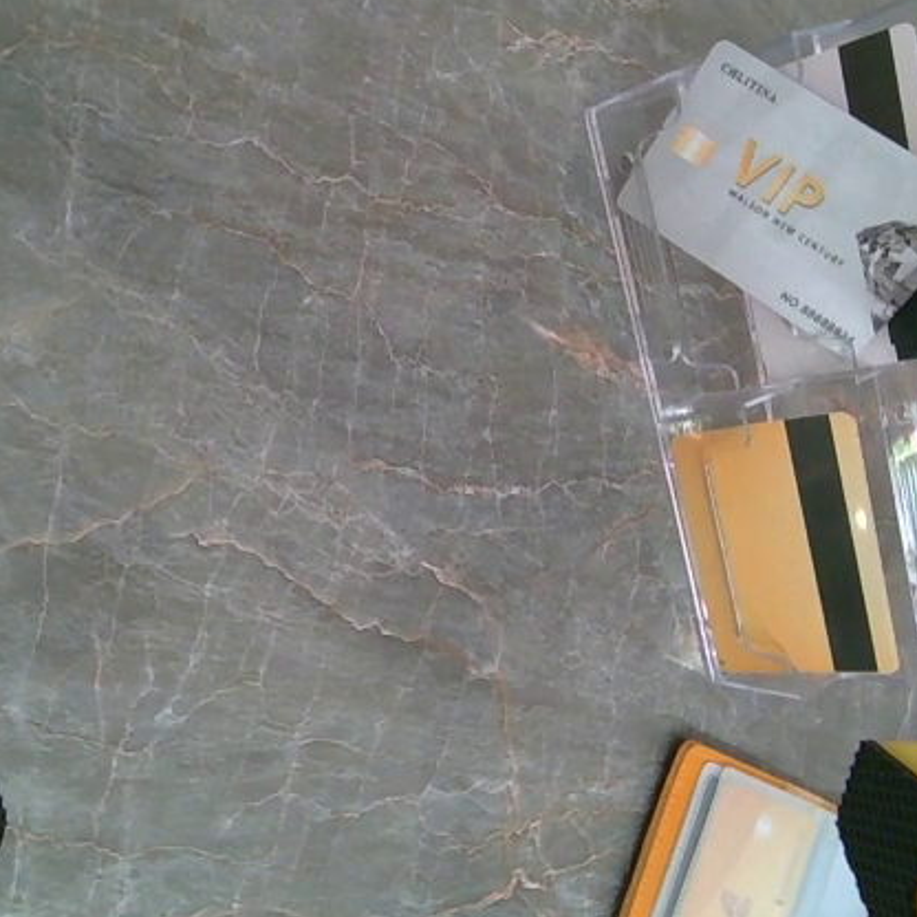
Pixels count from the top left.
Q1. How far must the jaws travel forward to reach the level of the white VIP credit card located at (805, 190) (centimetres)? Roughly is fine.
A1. about 19 cm

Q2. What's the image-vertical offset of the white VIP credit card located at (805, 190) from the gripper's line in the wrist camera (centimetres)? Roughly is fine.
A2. up 3 cm

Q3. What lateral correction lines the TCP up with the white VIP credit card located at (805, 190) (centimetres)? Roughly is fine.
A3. right 11 cm

